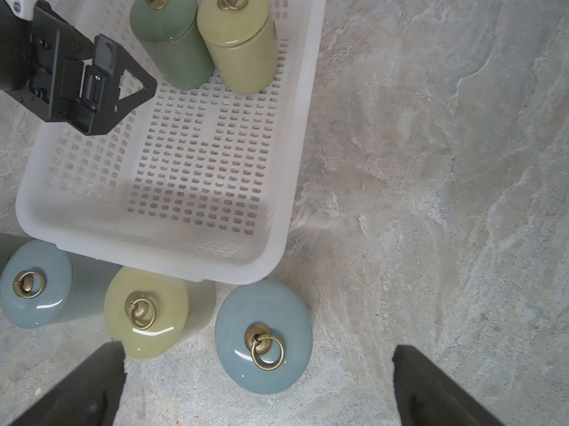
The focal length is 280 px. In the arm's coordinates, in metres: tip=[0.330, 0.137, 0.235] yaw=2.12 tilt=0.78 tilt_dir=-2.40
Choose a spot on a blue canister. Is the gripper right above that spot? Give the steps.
Blue canister: at (264, 333)
Spot straight below the gripper: (290, 316)
Offset right in the image ≈ -0.020 m
Offset up in the image ≈ -0.011 m
Image right, in the arm's axes = (cos(yaw), sin(yaw)) = (cos(2.12), sin(2.12)) = (-0.522, 0.853)
Image up, in the arm's axes = (-sin(yaw), cos(yaw)) = (-0.853, -0.522)
Move = offset right × image right + offset up × image up = -0.020 × (-0.522, 0.853) + (-0.011) × (-0.853, -0.522) = (0.020, -0.011) m
Target = tip + move = (0.330, 0.137) + (0.020, -0.011) = (0.350, 0.126) m
Distance to move = √(0.020² + (-0.011)²) = 0.023 m
Lined up (within 0.02 m)? 0.023 ≥ 0.02, so no
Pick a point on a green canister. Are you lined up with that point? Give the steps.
Green canister: at (165, 6)
Spot straight below the gripper: (290, 316)
Offset right in the image ≈ -0.127 m
Offset up in the image ≈ 0.294 m
Image right, in the arm's axes = (cos(yaw), sin(yaw)) = (cos(2.12), sin(2.12)) = (-0.522, 0.853)
Image up, in the arm's axes = (-sin(yaw), cos(yaw)) = (-0.853, -0.522)
Move = offset right × image right + offset up × image up = -0.127 × (-0.522, 0.853) + 0.294 × (-0.853, -0.522) = (-0.184, -0.262) m
Target = tip + move = (0.330, 0.137) + (-0.184, -0.262) = (0.146, -0.125) m
Distance to move = √((-0.184)² + (-0.262)²) = 0.320 m
Lined up (within 0.02 m)? 0.320 ≥ 0.02, so no
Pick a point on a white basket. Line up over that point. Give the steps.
White basket: at (167, 196)
Spot straight below the gripper: (290, 316)
Offset right in the image ≈ -0.163 m
Offset up in the image ≈ 0.123 m
Image right, in the arm's axes = (cos(yaw), sin(yaw)) = (cos(2.12), sin(2.12)) = (-0.522, 0.853)
Image up, in the arm's axes = (-sin(yaw), cos(yaw)) = (-0.853, -0.522)
Move = offset right × image right + offset up × image up = -0.163 × (-0.522, 0.853) + 0.123 × (-0.853, -0.522) = (-0.020, -0.203) m
Target = tip + move = (0.330, 0.137) + (-0.020, -0.203) = (0.310, -0.066) m
Distance to move = √((-0.020)² + (-0.203)²) = 0.204 m
Lined up to begin with (within 0.02 m)? 0.204 ≥ 0.02, so no
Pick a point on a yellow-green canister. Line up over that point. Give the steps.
Yellow-green canister: at (234, 18)
Spot straight below the gripper: (290, 316)
Offset right in the image ≈ -0.049 m
Offset up in the image ≈ 0.265 m
Image right, in the arm's axes = (cos(yaw), sin(yaw)) = (cos(2.12), sin(2.12)) = (-0.522, 0.853)
Image up, in the arm's axes = (-sin(yaw), cos(yaw)) = (-0.853, -0.522)
Move = offset right × image right + offset up × image up = -0.049 × (-0.522, 0.853) + 0.265 × (-0.853, -0.522) = (-0.200, -0.180) m
Target = tip + move = (0.330, 0.137) + (-0.200, -0.180) = (0.130, -0.043) m
Distance to move = √((-0.200)² + (-0.180)²) = 0.269 m
Lined up to begin with (within 0.02 m)? 0.269 ≥ 0.02, so no
